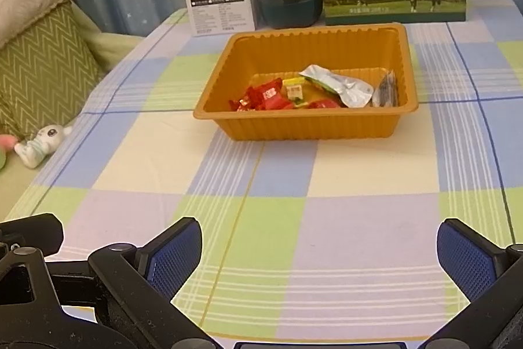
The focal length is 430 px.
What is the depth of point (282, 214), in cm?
46.2
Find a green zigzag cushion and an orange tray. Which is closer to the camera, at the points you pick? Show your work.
Green zigzag cushion: at (39, 82), depth ~ 118.0 cm
Orange tray: at (364, 53), depth ~ 66.0 cm
Compare the depths: 66.0 < 118.0
Closer to the camera: orange tray
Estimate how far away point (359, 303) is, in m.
0.363
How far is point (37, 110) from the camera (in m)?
1.179
